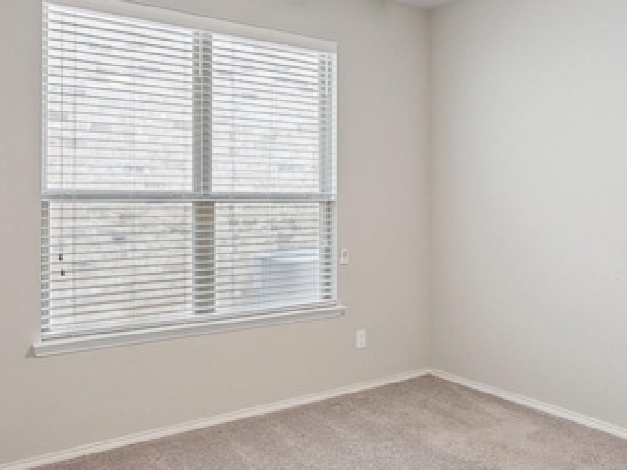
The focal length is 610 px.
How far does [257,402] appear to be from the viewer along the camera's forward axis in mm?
3672

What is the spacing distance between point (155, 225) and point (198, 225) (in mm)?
244

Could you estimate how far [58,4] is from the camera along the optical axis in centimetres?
295

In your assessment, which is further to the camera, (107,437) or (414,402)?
(414,402)

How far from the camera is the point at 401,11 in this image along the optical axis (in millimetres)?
4170

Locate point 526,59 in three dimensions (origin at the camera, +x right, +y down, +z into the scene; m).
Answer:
(1.31, -1.08, 3.63)

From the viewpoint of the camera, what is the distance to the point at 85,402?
3134mm

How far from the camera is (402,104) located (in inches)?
166

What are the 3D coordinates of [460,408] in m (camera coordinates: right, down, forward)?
(0.88, 1.03, 3.71)

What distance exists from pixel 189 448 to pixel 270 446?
401mm

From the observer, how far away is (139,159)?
10.6 ft

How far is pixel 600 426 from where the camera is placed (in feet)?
10.9

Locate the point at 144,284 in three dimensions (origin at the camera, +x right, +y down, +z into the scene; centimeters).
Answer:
(-87, 25, 328)

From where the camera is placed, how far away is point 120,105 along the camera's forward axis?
3.15 m

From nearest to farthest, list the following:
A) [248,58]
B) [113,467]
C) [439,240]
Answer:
[113,467] → [248,58] → [439,240]

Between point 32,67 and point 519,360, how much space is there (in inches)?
124

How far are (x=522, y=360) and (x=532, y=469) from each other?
97cm

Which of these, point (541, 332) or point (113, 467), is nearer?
point (113, 467)

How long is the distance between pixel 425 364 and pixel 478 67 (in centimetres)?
211

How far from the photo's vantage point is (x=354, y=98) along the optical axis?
3.96m

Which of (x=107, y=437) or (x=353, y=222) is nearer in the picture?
(x=107, y=437)

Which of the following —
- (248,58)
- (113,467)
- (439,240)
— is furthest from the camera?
(439,240)

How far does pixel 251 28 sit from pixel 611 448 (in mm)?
2951
